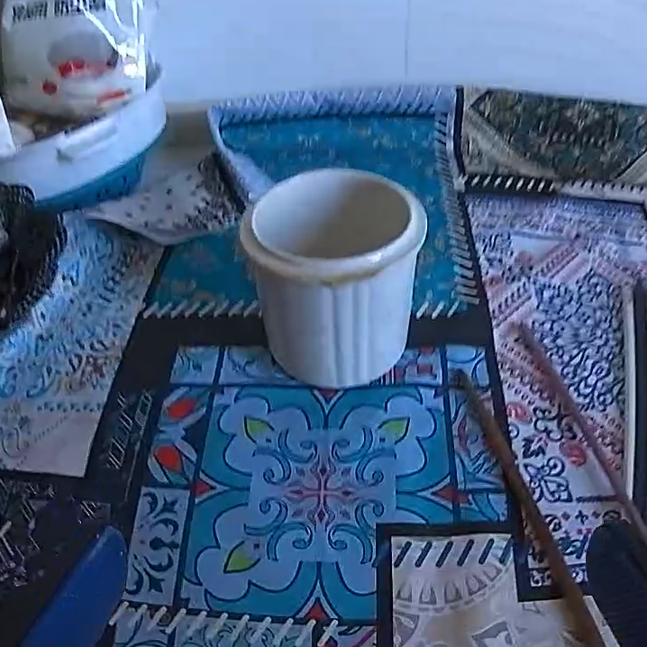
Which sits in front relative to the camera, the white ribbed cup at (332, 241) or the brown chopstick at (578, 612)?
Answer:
the brown chopstick
